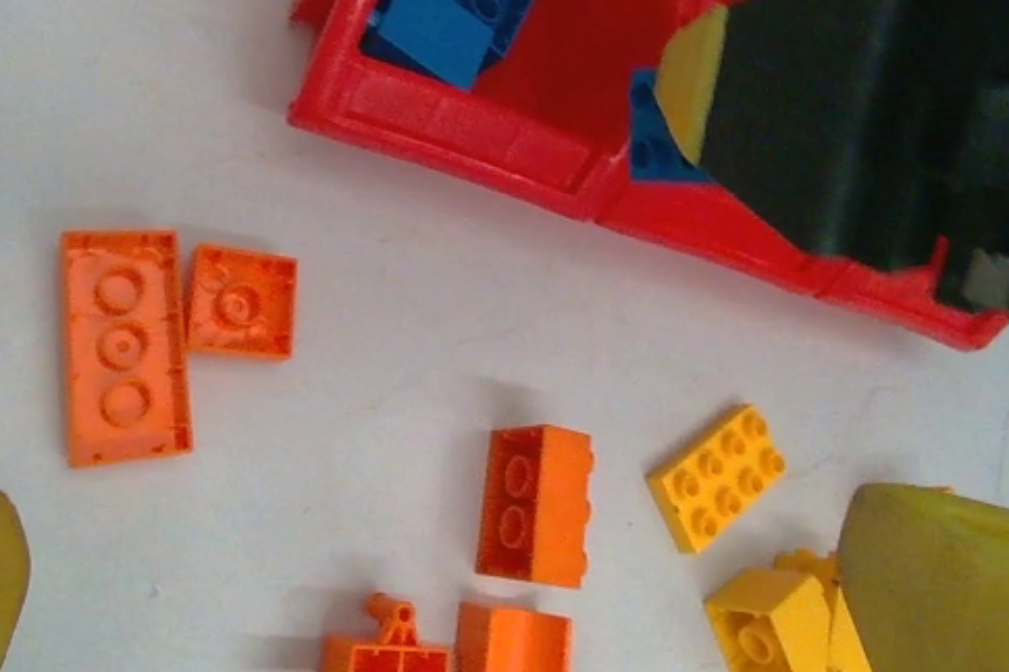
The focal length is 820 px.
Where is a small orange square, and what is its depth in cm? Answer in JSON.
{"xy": [242, 290], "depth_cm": 25.0}
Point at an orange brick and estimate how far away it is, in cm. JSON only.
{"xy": [127, 381], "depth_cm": 22.4}
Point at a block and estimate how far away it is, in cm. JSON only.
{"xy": [537, 467], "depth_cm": 26.3}
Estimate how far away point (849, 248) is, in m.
0.157
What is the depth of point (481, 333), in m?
0.297
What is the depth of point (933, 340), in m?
0.432
